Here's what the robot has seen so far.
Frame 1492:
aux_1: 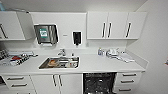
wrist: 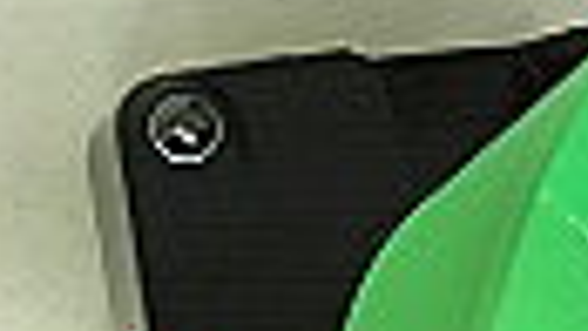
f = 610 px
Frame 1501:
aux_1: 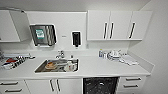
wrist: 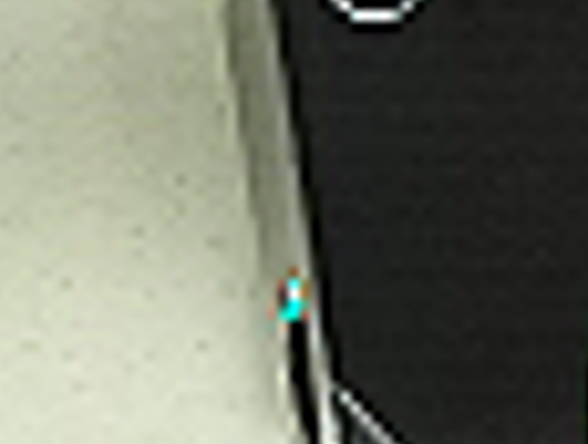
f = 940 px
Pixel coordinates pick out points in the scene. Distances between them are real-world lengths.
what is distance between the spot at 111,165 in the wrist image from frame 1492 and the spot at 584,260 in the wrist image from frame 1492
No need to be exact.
about 38 cm
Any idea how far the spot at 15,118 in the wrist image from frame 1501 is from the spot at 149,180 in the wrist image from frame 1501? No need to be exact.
about 11 cm
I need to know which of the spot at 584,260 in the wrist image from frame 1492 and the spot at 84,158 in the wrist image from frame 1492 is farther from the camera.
the spot at 84,158 in the wrist image from frame 1492
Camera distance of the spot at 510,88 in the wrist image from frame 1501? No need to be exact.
about 46 cm
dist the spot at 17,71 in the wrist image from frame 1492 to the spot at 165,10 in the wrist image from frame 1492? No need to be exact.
about 21 cm
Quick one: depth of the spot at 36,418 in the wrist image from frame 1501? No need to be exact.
about 76 cm
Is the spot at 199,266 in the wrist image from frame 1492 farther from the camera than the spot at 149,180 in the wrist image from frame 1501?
nope
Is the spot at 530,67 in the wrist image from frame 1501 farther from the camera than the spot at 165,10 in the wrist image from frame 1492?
nope
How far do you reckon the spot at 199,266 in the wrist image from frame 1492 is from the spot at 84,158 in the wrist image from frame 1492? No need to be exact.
about 33 cm
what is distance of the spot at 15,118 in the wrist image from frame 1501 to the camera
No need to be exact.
about 77 cm
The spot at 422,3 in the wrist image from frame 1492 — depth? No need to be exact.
about 90 cm
